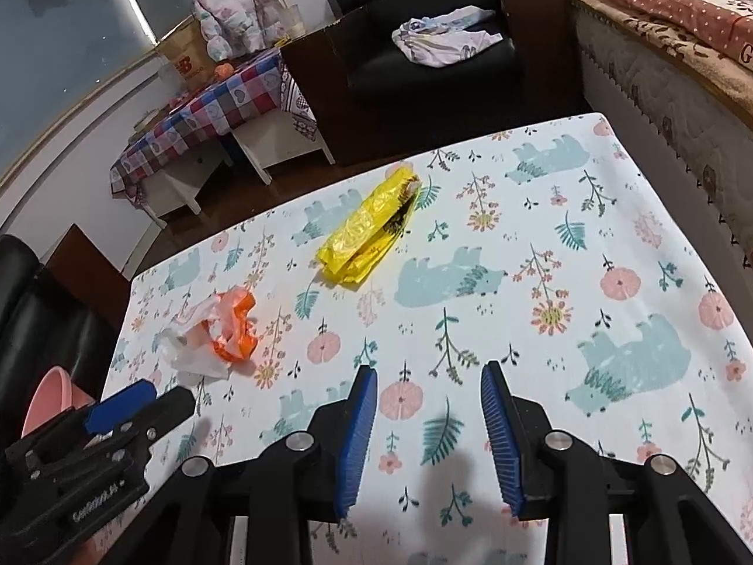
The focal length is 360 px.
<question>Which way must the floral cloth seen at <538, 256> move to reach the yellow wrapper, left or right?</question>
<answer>left</answer>
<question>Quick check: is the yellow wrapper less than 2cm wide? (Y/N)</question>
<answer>N</answer>
